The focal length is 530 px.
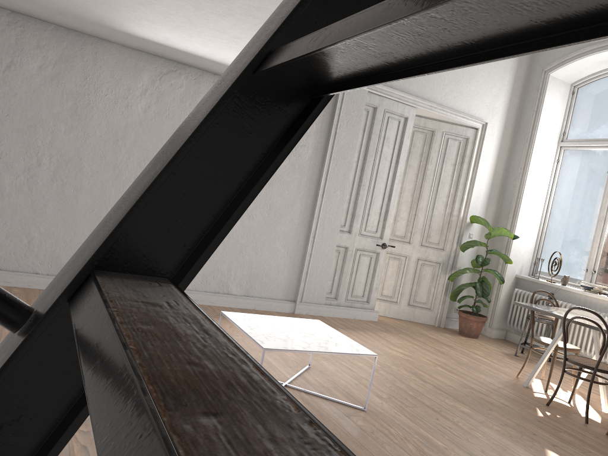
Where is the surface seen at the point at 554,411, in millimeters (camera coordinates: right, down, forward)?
(2130, 1517, 4471)

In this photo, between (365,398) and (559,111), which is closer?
(365,398)

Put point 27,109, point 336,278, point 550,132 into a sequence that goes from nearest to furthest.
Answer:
point 27,109 → point 336,278 → point 550,132

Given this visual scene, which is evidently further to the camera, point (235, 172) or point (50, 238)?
point (50, 238)

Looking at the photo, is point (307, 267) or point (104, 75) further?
point (307, 267)

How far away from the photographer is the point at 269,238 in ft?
20.0

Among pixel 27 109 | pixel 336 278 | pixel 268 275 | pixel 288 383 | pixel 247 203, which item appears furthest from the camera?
pixel 336 278

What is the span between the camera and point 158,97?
5.33m

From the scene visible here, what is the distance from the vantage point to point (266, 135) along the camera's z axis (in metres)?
0.49

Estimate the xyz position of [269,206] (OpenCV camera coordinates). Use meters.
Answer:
(-0.39, -0.30, 6.04)

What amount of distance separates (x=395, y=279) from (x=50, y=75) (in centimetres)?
487

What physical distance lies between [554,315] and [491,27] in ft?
16.5

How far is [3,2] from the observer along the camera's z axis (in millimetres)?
4433

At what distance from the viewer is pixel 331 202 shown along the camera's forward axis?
6.39m

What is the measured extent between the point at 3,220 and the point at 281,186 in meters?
2.82

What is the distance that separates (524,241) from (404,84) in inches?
112

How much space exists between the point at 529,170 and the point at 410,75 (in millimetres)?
7625

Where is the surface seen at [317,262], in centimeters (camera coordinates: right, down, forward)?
(16, 37, 641)

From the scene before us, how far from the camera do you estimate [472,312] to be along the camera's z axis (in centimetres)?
717

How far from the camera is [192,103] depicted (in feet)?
18.0

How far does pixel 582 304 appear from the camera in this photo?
260 inches

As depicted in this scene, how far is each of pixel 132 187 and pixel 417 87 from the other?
670cm

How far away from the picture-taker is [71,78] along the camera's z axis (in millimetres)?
4961
